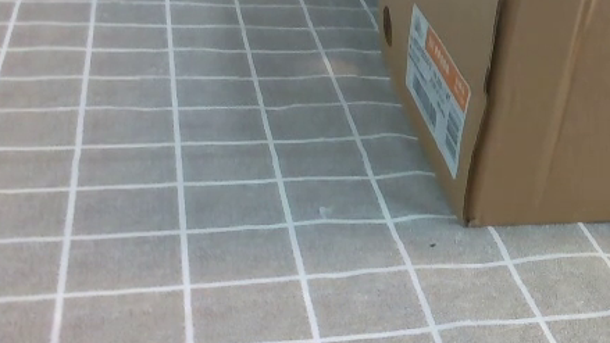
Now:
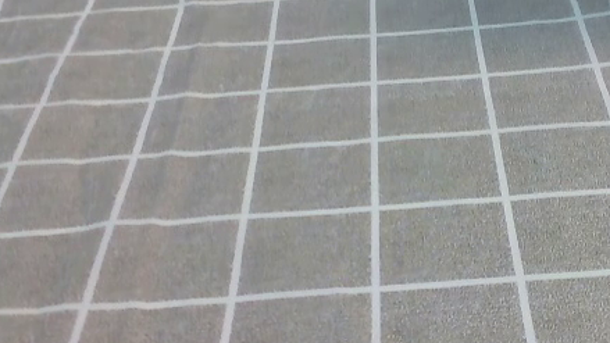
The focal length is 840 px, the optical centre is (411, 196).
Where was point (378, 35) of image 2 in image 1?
[73, 238]
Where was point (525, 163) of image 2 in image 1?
out of view
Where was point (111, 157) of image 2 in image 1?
out of view
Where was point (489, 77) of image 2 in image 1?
[192, 288]
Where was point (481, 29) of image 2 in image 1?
[189, 234]
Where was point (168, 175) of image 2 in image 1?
out of view
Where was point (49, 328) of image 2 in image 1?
out of view
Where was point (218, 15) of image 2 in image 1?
out of view
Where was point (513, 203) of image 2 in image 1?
out of view
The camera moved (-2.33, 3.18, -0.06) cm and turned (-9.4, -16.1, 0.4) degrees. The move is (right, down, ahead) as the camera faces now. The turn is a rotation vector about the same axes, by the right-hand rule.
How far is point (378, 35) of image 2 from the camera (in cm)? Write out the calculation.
In image 1: (73, 238)
Lens distortion: small
With the camera's turn undone = (73, 238) rotated by (9.4, 16.1, -0.4) degrees = (325, 102)
Shift in y = 102 - 35 = 67 px
Pixels from centre = 102 - 196 = -94 px
Depth = (focal length · move down - pixels from centre · move ahead) / shift = (840 · 3.18 - (-94) · (-0.06)) / 67 = (2671.2 - 5.64) / 67 = 2665.56 / 67 = 39.8 cm
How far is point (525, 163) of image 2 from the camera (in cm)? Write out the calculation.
In image 1: out of view, so can't triangulate
Estimated depth ≈ 32.6 cm
